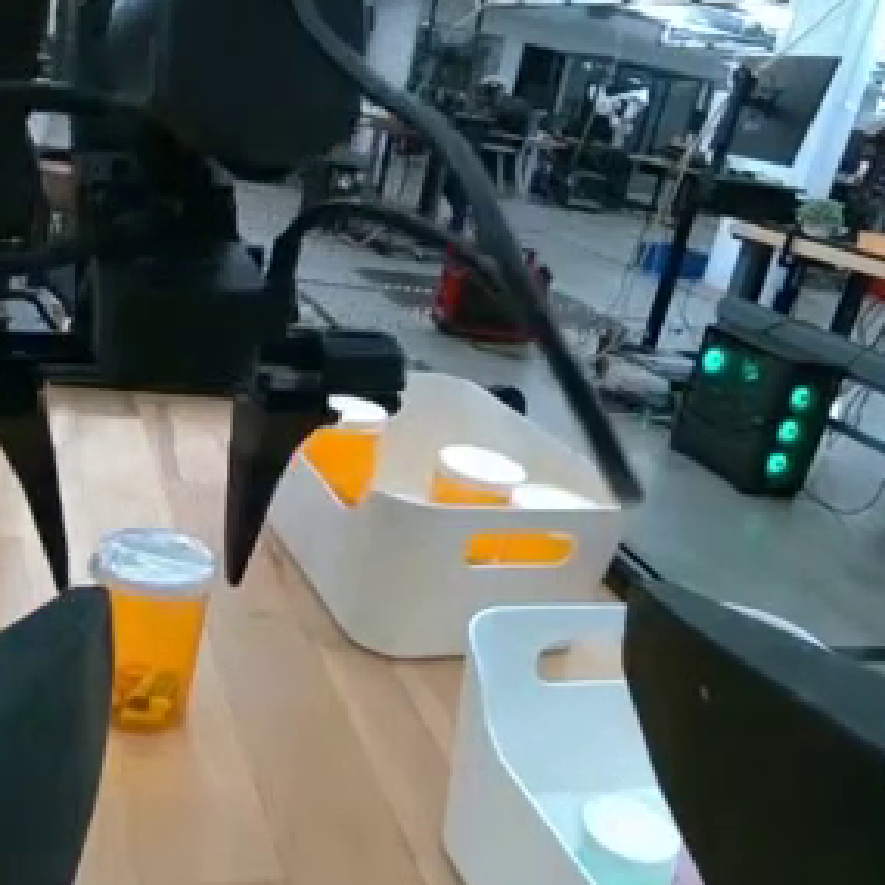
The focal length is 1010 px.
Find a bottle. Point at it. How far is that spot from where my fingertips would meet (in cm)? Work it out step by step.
Where the fingertips would meet: pixel (395, 637), depth ~ 10.9 cm
Bottle: pixel (150, 628), depth ~ 36.9 cm
Forward = object depth - fingertip depth = 36.9 - 10.9 = 26.0 cm
Right of the fingertips ~ -6.5 cm
Down from the fingertips ~ 4.1 cm
Straight-line distance = sqrt(forward**2 + right**2 + down**2) = sqrt(26.0**2 + (-6.5)**2 + 4.1**2) = 27.1 cm
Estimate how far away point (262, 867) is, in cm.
32.7
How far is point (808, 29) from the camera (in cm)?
361.0
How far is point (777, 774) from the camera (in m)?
0.079
